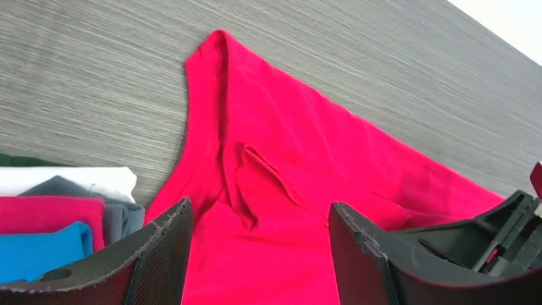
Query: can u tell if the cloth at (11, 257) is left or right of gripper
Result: From what I can see, left.
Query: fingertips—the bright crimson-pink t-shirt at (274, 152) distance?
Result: Approximately 16.4 centimeters.
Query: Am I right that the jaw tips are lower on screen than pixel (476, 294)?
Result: No.
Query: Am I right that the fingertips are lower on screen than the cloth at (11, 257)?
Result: No.
